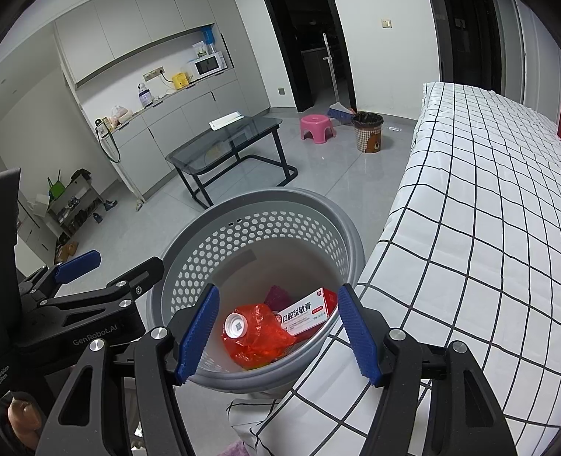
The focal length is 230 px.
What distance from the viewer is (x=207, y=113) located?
222.1 cm

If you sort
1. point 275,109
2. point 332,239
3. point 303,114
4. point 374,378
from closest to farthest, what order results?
point 374,378, point 332,239, point 303,114, point 275,109

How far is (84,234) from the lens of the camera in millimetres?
2155

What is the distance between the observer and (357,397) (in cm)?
10.7

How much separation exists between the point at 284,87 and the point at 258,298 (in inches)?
111.83

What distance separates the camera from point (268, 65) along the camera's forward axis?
2.35 m

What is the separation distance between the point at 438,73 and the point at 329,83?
1.89 meters

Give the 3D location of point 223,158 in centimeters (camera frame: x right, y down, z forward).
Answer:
(-31.4, -38.6, 119.1)

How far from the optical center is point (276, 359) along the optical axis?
307 millimetres

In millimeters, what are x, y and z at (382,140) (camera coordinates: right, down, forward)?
(880, -764, 1727)

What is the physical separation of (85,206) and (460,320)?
12.707 ft

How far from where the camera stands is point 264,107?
9.245 ft

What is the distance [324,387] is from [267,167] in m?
1.80

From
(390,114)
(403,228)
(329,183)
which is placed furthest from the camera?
(390,114)

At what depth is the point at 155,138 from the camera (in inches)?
74.81

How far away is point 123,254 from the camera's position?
1.57 meters

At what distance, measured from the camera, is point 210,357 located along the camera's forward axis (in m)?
0.26

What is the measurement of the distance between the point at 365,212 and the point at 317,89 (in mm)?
2384

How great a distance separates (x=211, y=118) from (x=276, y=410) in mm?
2692

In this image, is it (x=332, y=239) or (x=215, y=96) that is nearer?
(x=332, y=239)

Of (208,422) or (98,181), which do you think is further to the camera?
(98,181)

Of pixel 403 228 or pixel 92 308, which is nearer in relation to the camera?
pixel 92 308

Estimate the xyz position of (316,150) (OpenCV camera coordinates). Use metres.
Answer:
(0.304, -0.660, 1.831)
